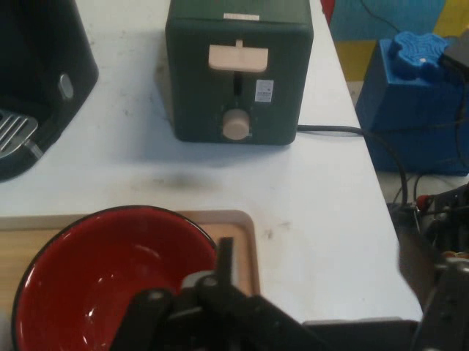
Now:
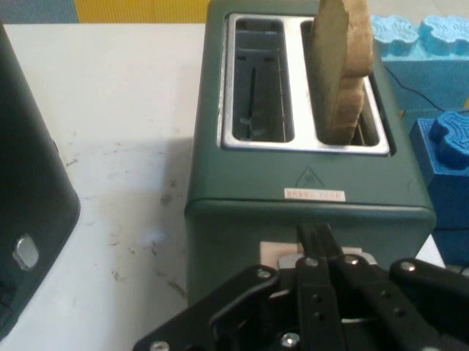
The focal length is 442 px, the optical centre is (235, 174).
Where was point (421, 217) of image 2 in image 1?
[303, 32]
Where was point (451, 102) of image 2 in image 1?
[418, 31]
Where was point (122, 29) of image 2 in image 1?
out of view
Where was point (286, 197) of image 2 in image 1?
[224, 17]
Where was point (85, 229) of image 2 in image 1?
[102, 85]
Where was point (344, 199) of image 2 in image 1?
[258, 19]
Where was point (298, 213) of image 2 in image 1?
[231, 26]
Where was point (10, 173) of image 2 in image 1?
[55, 26]
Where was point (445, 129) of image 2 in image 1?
[399, 45]
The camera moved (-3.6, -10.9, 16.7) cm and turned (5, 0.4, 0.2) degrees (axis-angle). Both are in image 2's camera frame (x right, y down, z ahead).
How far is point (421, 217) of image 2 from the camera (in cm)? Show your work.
Match in image 1: (303, 32)
Lens distortion: small
Corrected for the turn = (303, 32) rotated by (-5, -0.4, -0.2) degrees = (298, 73)
Parallax in y = 73 - 217 = -144 px
Pixels from centre = 73 - 174 = -101 px
Depth = (focal length * move down - pixels from centre * move ahead) / parallax = (442 * (-10.9) - (-101) * 16.7) / (-144) = (-4817.8 - (-1686.7)) / (-144) = -3131.1 / (-144) = 21.7 cm
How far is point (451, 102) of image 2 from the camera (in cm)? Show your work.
Match in image 1: (418, 31)
Lens distortion: small
Corrected for the turn = (418, 31) rotated by (-5, -0.4, -0.2) degrees = (410, 72)
Parallax in x = 410 - 451 = -41 px
Pixels from centre = 410 - 235 = 175 px
Depth = (focal length * move right - pixels from centre * move ahead) / parallax = (442 * (-3.6) - 175 * 16.7) / (-41) = (-1591.2 - 2922.5) / (-41) = -4513.7 / (-41) = 110.1 cm
